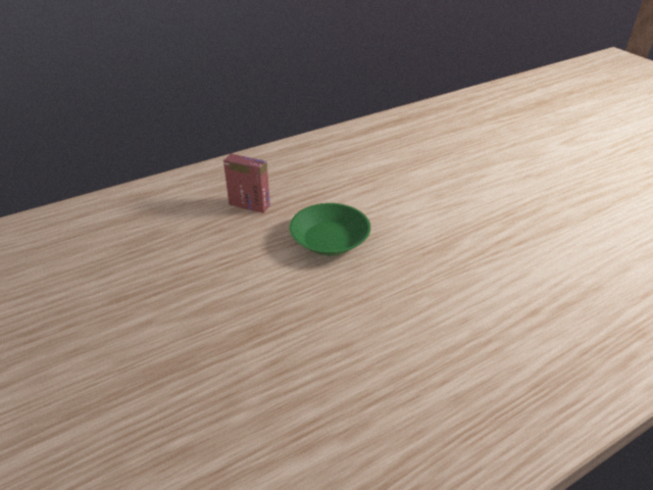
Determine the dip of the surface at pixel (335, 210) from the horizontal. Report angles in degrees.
50

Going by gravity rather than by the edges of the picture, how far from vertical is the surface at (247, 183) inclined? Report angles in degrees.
0

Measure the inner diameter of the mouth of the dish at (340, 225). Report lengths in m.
0.083

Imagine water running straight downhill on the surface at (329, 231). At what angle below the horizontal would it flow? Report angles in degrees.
0

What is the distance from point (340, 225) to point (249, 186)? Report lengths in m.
0.113

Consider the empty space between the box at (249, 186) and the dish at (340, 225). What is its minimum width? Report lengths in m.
0.046

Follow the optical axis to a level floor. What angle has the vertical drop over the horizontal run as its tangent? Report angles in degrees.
39

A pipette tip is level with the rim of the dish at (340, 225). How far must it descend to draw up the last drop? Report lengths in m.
0.016

